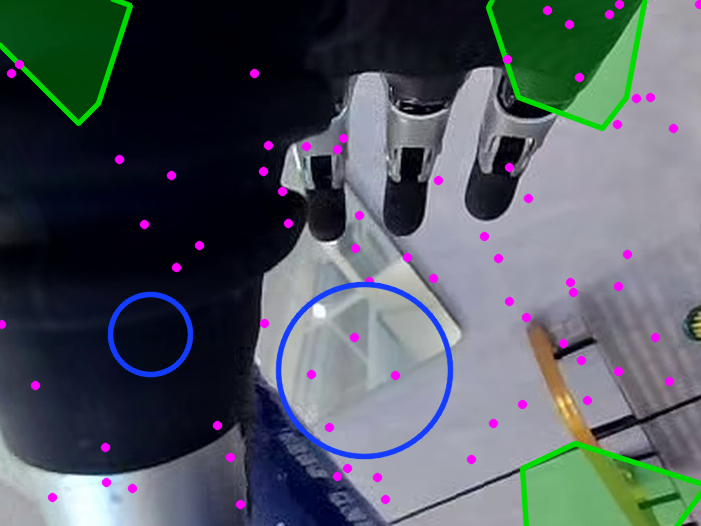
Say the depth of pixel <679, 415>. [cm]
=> 57.0 centimetres.
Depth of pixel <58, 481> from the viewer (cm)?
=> 6.0 centimetres.
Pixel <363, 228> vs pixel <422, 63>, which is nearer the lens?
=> Pixel <422, 63>.
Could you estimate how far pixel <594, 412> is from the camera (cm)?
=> 55.8 centimetres.
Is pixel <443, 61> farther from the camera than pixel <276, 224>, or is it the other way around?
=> Pixel <443, 61>.
